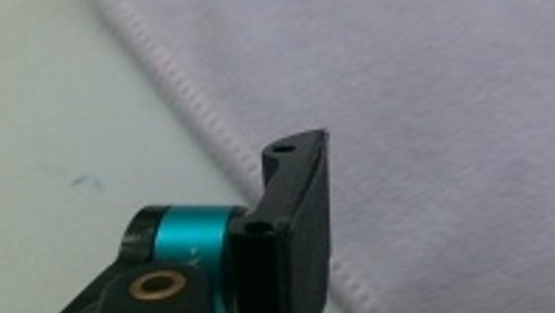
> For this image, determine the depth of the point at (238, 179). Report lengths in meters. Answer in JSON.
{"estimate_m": 0.139}
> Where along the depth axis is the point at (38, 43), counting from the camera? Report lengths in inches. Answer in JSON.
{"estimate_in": 6.5}
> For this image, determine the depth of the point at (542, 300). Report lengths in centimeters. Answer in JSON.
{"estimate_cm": 11.6}
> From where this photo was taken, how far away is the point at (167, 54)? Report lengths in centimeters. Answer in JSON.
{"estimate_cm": 15.8}
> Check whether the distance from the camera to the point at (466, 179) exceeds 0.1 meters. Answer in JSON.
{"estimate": true}
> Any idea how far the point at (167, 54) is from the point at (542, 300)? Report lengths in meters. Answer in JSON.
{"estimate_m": 0.105}
